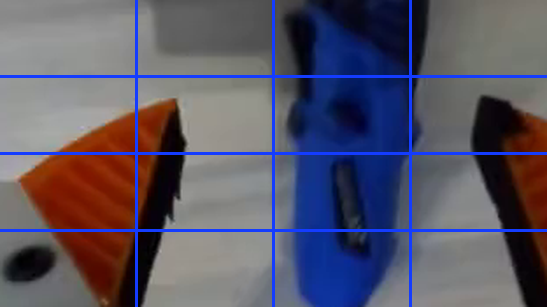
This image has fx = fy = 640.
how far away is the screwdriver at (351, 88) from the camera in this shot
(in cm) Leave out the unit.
23.8
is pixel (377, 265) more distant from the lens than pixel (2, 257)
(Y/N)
Y
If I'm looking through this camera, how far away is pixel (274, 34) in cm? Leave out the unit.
26.7
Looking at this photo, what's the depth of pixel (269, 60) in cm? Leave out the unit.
27.4
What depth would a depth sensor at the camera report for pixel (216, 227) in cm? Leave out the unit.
32.5
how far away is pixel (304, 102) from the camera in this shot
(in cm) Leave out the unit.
25.1
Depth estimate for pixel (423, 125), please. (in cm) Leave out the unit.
29.4
